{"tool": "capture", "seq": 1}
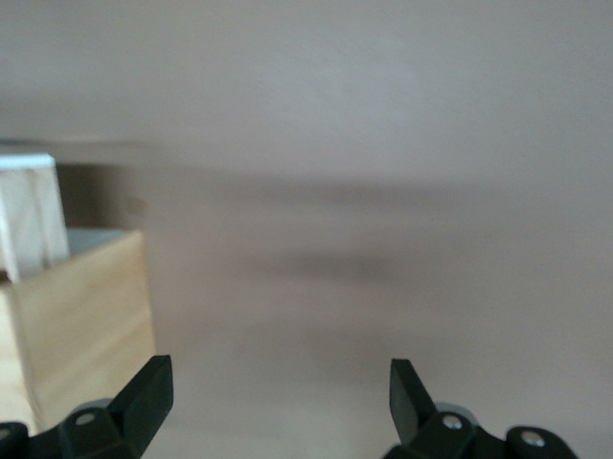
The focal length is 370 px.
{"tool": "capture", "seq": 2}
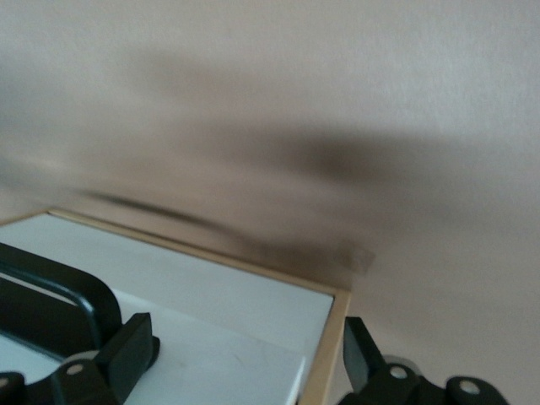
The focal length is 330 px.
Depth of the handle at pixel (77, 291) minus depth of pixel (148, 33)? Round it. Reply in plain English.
-12 centimeters, approximately.
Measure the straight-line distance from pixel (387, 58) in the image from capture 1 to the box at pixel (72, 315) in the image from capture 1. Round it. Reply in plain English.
About 43 centimeters, straight-line.
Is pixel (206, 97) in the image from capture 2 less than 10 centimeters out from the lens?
no
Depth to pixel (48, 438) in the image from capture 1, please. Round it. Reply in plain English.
Maybe 10 centimeters.
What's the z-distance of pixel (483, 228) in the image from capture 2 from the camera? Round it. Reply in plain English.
Somewhere near 22 centimeters.
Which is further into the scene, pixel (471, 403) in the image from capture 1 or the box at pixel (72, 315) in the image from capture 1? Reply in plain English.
pixel (471, 403) in the image from capture 1
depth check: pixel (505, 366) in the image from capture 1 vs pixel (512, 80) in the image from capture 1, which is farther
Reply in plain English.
Looks like pixel (505, 366) in the image from capture 1.
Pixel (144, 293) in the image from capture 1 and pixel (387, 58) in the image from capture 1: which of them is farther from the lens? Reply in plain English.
The farther one is pixel (144, 293) in the image from capture 1.
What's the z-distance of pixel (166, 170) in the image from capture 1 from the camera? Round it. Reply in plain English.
Somewhere near 47 centimeters.
